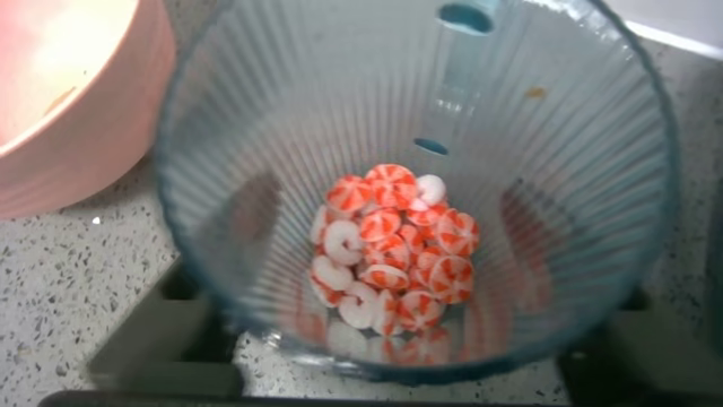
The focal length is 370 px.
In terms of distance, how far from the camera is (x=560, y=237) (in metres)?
0.10

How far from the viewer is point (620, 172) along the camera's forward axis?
0.09 meters

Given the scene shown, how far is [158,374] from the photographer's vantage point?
0.206 feet

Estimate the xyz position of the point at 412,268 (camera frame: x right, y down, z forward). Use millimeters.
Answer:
(19, 22, 132)

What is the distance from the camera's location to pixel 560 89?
0.11 meters

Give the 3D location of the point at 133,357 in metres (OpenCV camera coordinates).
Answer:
(-0.041, 0.027, 0.065)

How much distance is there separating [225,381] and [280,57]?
9.2 cm

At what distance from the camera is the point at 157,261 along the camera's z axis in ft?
0.54

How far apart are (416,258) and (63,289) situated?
0.513 ft

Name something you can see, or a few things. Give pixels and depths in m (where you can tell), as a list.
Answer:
- cup [282, 102]
- bowl [68, 102]: 0.110 m

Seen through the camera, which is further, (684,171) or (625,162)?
(684,171)

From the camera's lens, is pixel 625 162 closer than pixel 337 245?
Yes

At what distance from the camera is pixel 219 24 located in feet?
0.31

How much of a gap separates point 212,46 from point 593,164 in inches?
4.19

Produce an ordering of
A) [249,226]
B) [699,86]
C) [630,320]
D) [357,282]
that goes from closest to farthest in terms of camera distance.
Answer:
[630,320] < [249,226] < [357,282] < [699,86]

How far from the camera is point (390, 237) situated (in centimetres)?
13.3

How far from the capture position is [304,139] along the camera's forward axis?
0.427 ft

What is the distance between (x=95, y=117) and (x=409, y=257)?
0.383ft
